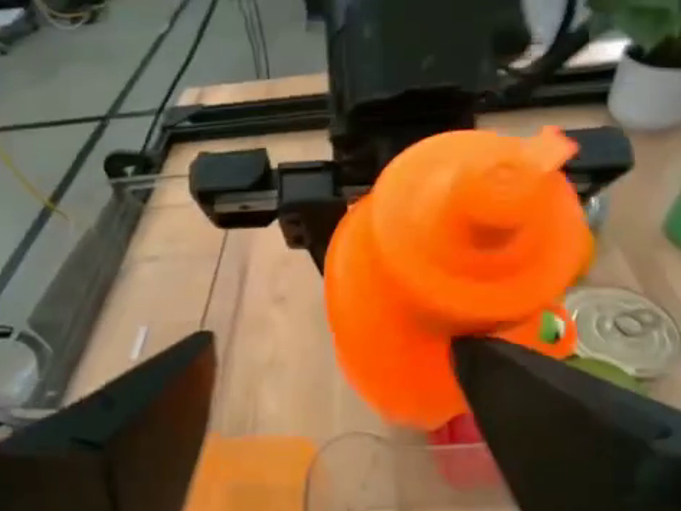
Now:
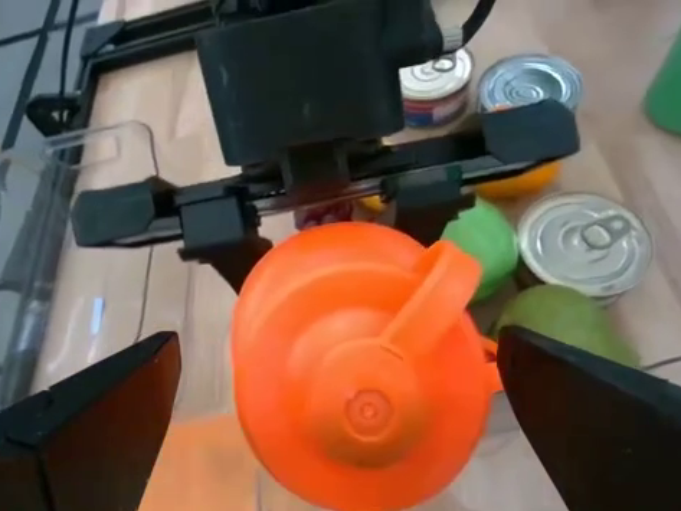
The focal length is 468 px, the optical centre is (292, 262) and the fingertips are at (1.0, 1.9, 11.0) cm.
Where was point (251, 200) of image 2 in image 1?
[340, 185]
